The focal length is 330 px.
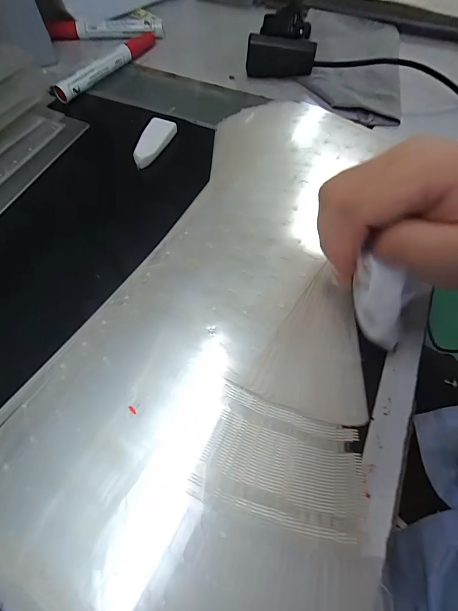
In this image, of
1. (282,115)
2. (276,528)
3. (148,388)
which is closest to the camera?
(276,528)

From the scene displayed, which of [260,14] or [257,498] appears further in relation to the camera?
[260,14]

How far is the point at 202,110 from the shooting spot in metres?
0.342

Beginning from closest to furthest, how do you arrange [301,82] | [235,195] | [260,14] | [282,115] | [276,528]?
[276,528]
[235,195]
[282,115]
[301,82]
[260,14]

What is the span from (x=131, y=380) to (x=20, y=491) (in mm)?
81

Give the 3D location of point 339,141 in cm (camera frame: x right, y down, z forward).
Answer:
(10.2, -15.0, 31.5)

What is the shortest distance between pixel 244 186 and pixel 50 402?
21.3 centimetres

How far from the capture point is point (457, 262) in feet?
0.537

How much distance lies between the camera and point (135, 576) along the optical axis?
15.3 centimetres

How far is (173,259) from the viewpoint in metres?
0.248

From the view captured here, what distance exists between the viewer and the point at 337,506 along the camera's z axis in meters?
0.174

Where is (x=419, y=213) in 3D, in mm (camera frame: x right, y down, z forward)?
(91, -43, 162)

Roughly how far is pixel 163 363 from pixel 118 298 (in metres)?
0.060

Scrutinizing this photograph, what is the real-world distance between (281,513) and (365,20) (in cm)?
53.3

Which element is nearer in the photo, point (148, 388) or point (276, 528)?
point (276, 528)

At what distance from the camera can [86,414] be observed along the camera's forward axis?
0.641ft

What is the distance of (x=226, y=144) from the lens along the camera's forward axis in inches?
12.23

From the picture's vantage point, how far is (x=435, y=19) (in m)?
0.406

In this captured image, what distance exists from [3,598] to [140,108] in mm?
389

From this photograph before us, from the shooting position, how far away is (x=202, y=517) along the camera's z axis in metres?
0.166

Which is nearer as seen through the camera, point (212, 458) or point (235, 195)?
point (212, 458)

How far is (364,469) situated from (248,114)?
0.322 m

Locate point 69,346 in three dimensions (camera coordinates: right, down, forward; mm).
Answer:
(-104, 27, 216)
